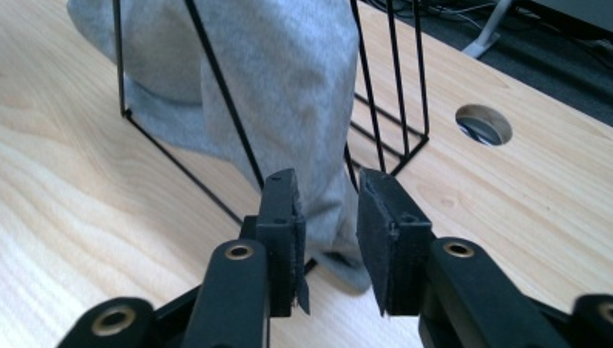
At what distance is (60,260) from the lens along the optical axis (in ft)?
0.645

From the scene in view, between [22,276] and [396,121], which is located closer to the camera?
[22,276]

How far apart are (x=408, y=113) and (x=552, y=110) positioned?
0.467 ft

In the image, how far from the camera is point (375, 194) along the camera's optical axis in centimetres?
8.9

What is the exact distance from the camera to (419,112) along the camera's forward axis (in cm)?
30.2

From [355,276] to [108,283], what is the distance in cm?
14.6

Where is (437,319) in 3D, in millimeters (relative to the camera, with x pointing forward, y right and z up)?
(72, 28, -31)

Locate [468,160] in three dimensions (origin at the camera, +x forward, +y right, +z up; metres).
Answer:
(0.274, 0.131, 0.011)

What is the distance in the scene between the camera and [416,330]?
0.194 meters

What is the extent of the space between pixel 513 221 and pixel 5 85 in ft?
1.369

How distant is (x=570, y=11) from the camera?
1.254 metres

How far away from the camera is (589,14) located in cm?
122.4

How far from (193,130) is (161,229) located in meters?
0.083

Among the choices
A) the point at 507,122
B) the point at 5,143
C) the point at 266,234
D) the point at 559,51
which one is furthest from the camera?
the point at 559,51

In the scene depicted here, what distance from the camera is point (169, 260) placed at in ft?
0.666

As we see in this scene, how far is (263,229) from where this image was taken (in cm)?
7.4

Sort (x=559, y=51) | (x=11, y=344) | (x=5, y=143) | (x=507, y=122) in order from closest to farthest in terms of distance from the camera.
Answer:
1. (x=11, y=344)
2. (x=5, y=143)
3. (x=507, y=122)
4. (x=559, y=51)

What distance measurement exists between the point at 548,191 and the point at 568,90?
58.89 inches

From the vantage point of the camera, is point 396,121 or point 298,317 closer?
point 298,317

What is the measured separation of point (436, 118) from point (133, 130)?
0.833ft

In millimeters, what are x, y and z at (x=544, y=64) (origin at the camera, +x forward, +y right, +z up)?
(1500, 1053, 486)

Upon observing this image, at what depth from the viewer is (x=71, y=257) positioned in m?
0.198
